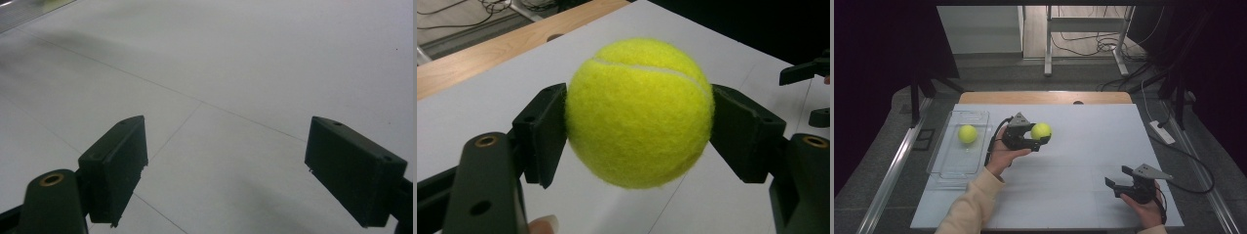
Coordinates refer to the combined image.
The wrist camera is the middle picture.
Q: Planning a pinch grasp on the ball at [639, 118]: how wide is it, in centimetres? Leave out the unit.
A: 6.7
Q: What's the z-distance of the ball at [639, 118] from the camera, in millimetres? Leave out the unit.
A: 81
